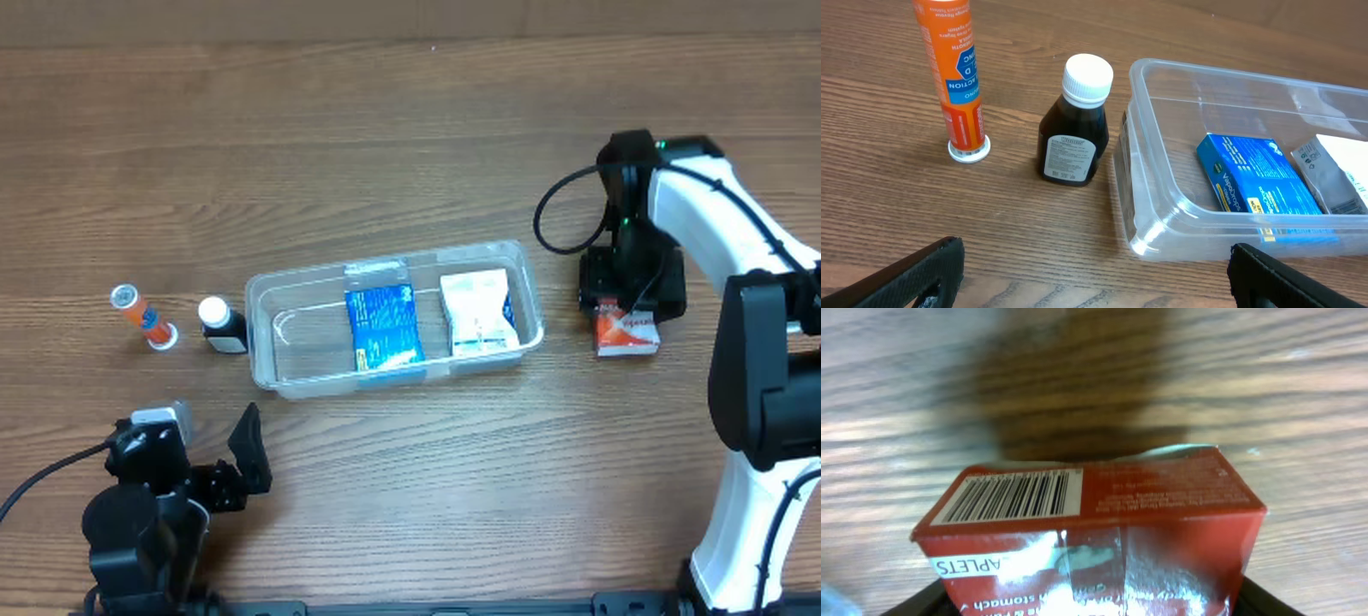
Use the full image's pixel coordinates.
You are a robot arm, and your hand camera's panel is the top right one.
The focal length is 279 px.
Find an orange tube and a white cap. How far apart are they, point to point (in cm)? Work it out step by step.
Orange tube: pixel (955, 73), depth: about 16.6 cm
White cap: pixel (1088, 79), depth: about 15.9 cm
Offset across the image: about 8.0 cm
Depth offset = 16.6 - 15.9 = 0.7 cm
Distance = sqrt(offset across the image^2 + depth offset^2) = sqrt(8.0^2 + 0.7^2) = 8.0 cm
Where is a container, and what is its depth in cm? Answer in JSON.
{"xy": [1154, 170], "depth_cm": 15.2}
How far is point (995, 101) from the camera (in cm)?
28.4
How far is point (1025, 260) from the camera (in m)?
0.198
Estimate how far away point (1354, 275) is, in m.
0.252
